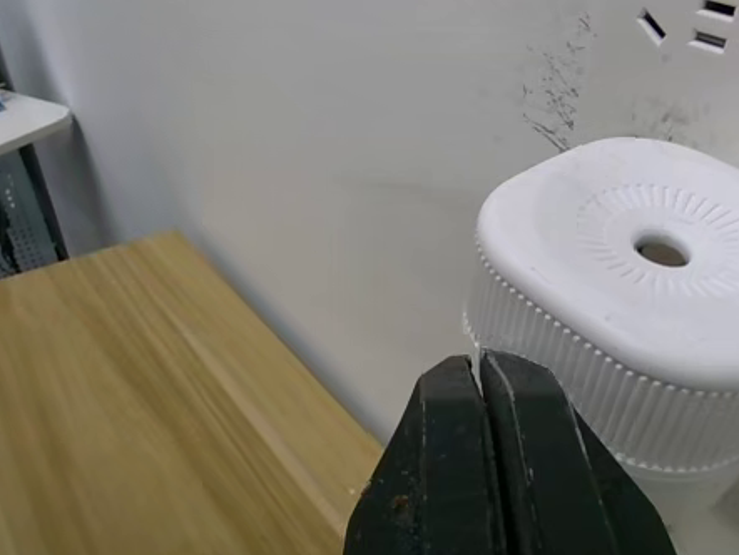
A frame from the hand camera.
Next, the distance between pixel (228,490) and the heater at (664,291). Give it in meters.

0.333

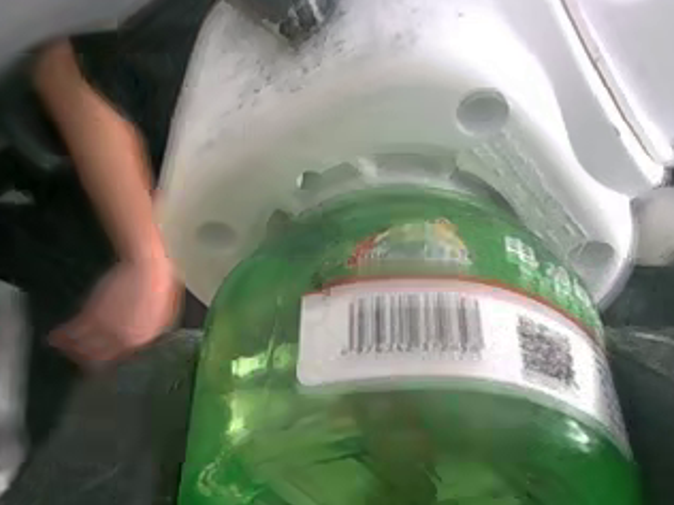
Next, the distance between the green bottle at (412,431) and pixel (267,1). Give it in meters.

0.061

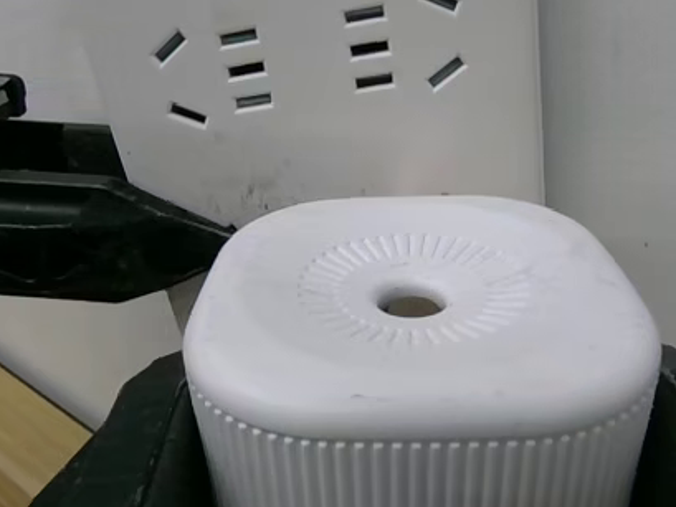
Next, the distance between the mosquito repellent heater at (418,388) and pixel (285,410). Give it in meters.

0.013

